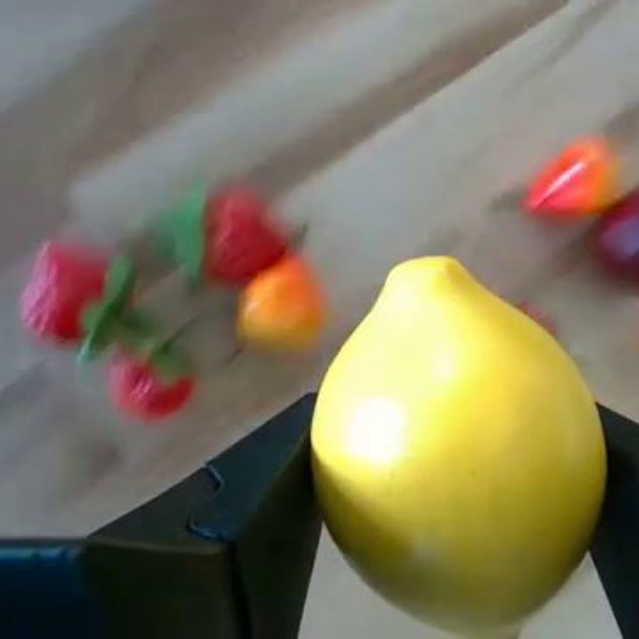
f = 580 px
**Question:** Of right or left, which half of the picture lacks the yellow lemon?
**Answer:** left

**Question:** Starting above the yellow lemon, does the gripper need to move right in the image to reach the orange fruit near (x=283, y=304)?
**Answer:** no

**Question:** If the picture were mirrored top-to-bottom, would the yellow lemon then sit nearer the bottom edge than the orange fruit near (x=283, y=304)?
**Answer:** no

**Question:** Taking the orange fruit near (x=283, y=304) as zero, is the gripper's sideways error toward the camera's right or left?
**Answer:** right

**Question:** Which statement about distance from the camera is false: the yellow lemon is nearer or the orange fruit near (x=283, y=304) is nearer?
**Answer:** the orange fruit is nearer

